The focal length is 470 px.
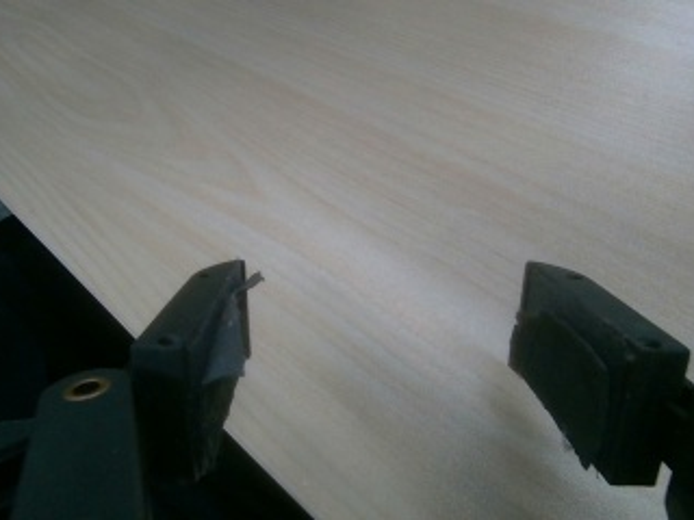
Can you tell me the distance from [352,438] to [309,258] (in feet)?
0.186

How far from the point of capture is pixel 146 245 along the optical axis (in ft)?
0.539

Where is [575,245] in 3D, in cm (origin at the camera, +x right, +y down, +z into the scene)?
(6.7, -0.4, 13.8)

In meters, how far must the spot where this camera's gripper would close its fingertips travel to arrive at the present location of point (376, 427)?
0.038

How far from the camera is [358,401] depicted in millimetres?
126

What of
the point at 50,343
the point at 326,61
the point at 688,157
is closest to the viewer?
the point at 688,157

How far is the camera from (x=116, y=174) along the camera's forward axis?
185 mm

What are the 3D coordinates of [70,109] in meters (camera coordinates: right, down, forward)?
(-0.127, -0.069, 0.212)

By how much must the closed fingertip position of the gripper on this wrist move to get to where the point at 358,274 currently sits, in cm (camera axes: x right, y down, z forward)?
(-0.3, -0.2, 3.3)

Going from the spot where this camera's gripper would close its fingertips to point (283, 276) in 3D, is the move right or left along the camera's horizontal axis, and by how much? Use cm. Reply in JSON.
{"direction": "left", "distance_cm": 2.7}

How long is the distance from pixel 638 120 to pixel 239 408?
6.15 inches

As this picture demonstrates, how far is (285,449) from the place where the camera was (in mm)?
123

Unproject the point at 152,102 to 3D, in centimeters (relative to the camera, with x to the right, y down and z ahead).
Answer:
(-8.5, -6.9, 20.5)

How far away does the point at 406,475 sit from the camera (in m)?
0.115

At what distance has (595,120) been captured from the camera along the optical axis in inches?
6.30

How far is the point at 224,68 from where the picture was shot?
208mm

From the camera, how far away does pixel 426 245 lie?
14.6 cm

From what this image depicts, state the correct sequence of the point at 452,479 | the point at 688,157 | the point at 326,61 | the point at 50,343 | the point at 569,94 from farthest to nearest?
the point at 50,343
the point at 326,61
the point at 569,94
the point at 688,157
the point at 452,479

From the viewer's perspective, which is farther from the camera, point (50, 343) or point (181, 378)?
point (50, 343)

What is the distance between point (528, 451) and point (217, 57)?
0.654 feet

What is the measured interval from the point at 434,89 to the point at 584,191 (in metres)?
0.068

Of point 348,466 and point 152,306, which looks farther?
point 152,306

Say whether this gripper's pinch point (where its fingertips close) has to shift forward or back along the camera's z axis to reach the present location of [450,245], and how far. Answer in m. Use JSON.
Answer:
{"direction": "forward", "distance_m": 0.033}

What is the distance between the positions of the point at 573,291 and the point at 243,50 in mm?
187

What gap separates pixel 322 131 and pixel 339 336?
83 mm

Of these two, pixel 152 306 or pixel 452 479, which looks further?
pixel 152 306

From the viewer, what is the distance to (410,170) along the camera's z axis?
16.2 centimetres
